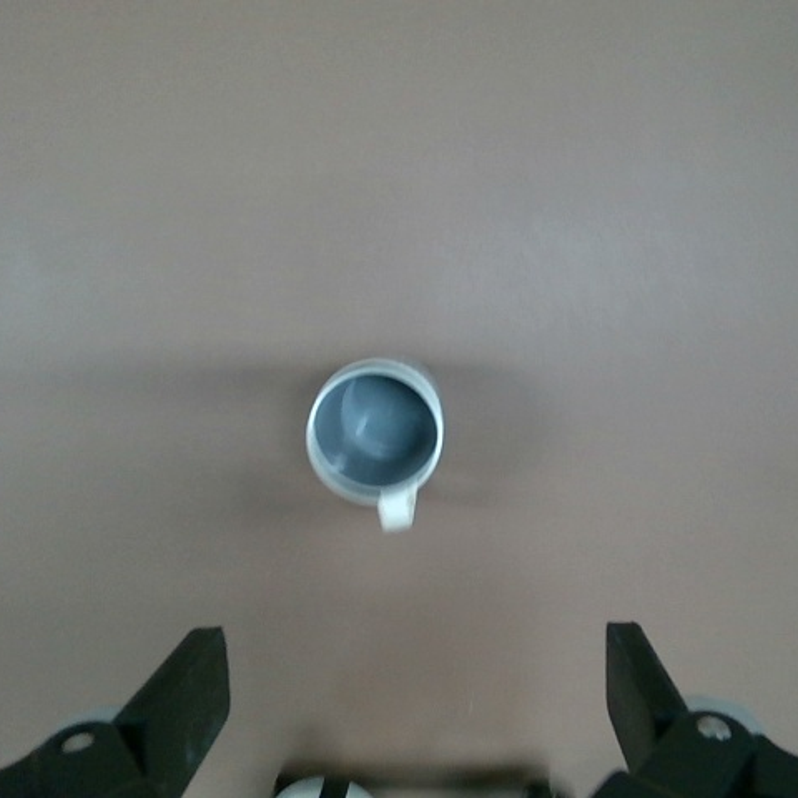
What distance lies between the cup and the tips of the gripper? (in millimetres) Leave out the unit.
317
